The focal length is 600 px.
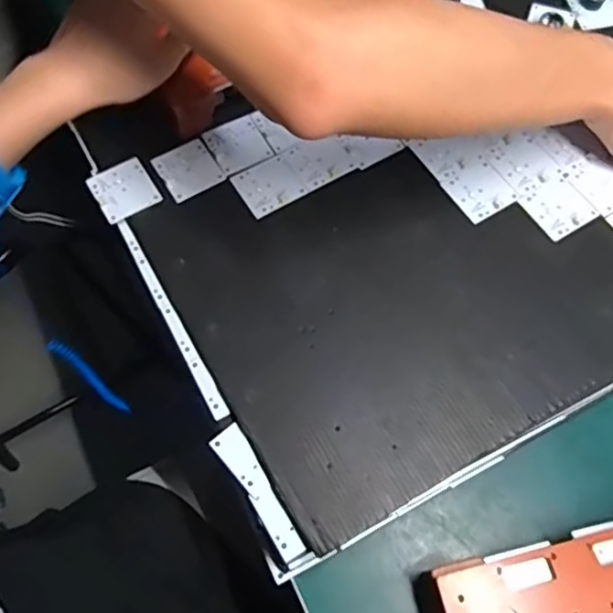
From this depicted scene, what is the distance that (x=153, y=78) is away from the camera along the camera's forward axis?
1.453 ft

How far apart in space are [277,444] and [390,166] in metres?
0.238

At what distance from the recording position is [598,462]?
1.466 feet

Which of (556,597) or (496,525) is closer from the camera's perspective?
(556,597)

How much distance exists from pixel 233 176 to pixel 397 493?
10.55 inches

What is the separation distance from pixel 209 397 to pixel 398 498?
0.141m

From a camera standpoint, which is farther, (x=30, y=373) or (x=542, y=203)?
(x=30, y=373)

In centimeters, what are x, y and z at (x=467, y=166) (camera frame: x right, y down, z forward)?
(12.9, -11.3, 48.4)

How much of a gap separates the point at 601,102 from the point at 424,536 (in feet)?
1.060

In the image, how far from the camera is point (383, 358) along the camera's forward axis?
42.0 centimetres

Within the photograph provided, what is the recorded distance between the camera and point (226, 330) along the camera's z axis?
0.431m

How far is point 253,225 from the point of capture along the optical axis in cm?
46.1

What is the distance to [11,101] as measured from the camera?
1.275ft

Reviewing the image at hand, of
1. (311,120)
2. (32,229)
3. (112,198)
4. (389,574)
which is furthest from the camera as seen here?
(32,229)

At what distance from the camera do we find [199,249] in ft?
1.488

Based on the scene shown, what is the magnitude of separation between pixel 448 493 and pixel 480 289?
14.8 centimetres

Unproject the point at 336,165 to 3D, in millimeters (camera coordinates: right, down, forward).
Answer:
(24, -114, 483)

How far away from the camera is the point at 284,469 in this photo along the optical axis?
0.385 m

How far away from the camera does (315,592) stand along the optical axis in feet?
1.309

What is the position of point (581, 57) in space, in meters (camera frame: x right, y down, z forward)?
(0.173, -0.157, 0.378)

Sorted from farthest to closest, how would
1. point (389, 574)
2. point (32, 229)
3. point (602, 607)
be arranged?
1. point (32, 229)
2. point (389, 574)
3. point (602, 607)

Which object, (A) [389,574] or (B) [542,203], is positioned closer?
(A) [389,574]

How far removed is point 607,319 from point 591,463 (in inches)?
4.26
